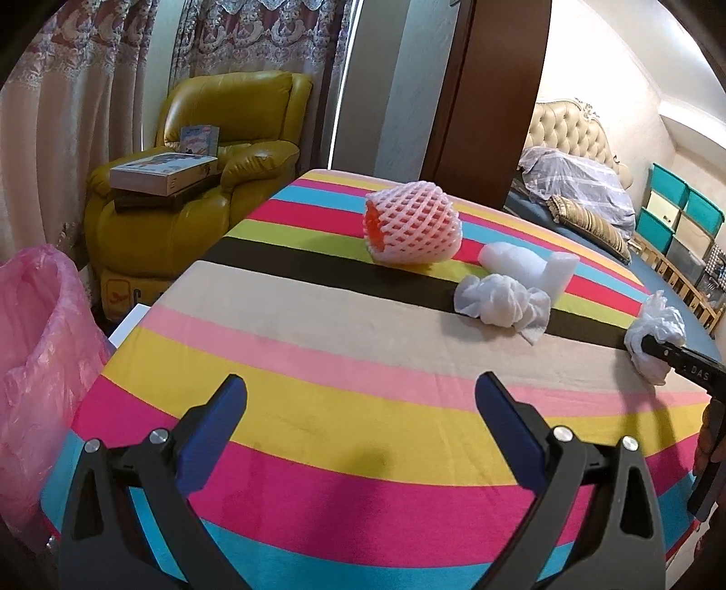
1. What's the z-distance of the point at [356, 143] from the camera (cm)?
149.9 centimeters
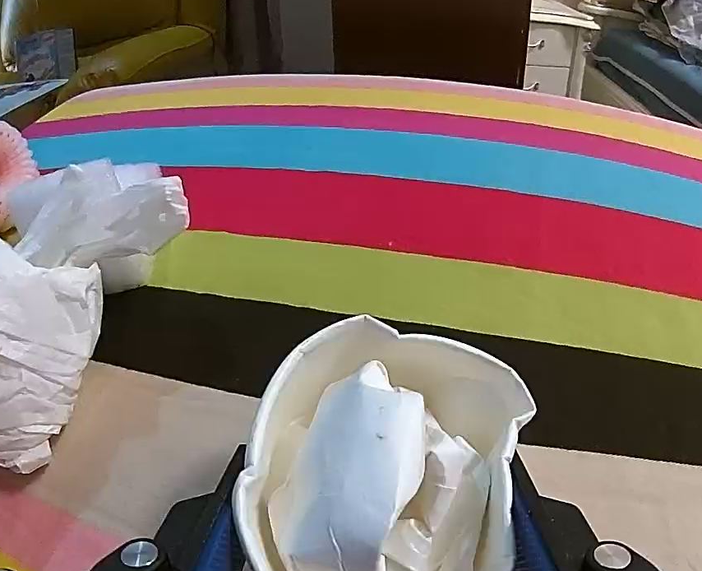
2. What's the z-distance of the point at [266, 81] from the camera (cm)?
44.8 centimeters
